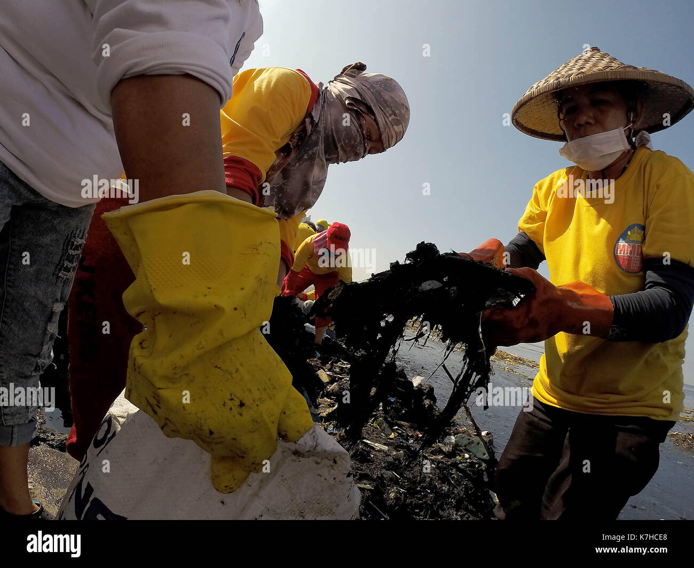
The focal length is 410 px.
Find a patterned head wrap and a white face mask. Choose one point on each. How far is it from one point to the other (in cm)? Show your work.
Patterned head wrap: at (333, 137), depth ≈ 92.6 cm
White face mask: at (596, 149), depth ≈ 88.4 cm
Gap across the image ≈ 57.6 cm
Depth gap = 92.6 - 88.4 = 4.2 cm
Straight-line distance = √(gap across the image² + depth gap²) = √(57.6² + 4.2²) = 57.8 cm
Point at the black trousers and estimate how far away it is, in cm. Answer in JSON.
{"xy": [576, 463], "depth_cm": 83.6}
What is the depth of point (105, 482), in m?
0.495
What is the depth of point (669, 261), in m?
0.742
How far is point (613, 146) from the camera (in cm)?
87.3
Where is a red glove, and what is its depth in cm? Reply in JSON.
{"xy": [549, 312], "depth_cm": 69.3}
